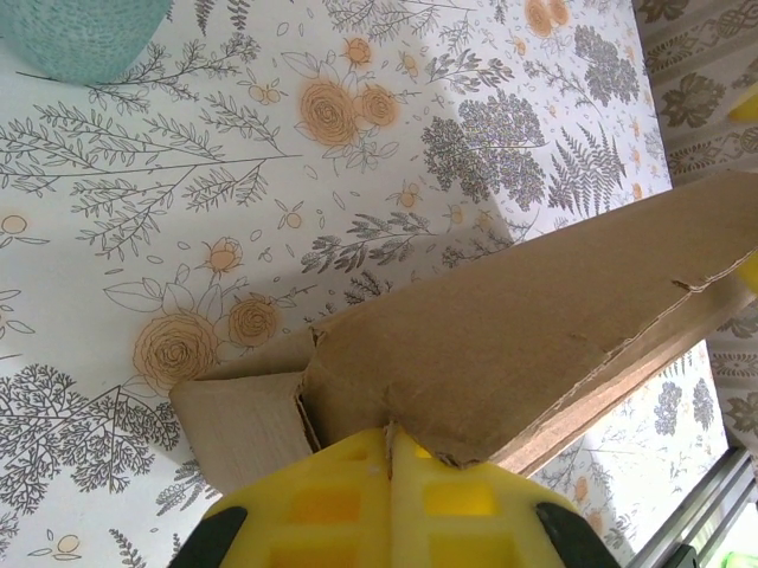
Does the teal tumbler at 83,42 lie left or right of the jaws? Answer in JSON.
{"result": "left"}
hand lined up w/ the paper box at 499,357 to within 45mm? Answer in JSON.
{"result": true}
